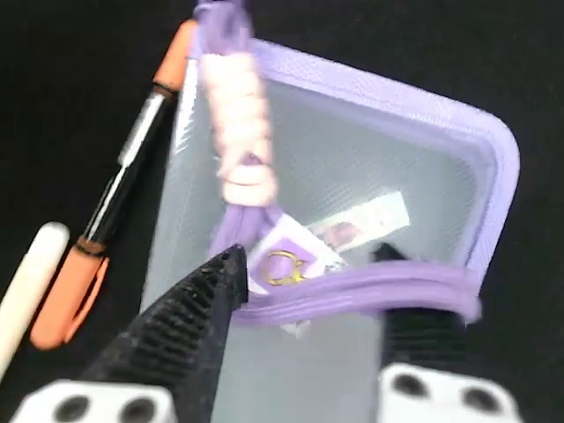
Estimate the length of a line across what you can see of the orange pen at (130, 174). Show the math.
Physical size ≈ 12.2 cm
Opposite edges: (46, 348), (186, 61)
Size in pixels = √((186 - 46)² + (348 - 61)²) = 319 px
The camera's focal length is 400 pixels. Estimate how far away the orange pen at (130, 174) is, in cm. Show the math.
Depth = focal length × physical size / size in pixels = 400 × 12.2 / 319 = 15.3 cm
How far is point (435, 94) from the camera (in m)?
0.167
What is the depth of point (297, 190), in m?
0.166
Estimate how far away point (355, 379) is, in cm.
17.8
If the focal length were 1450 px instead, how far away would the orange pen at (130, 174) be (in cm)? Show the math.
Depth = focal length × physical size / size in pixels = 1450 × 12.2 / 319 = 55.5 cm
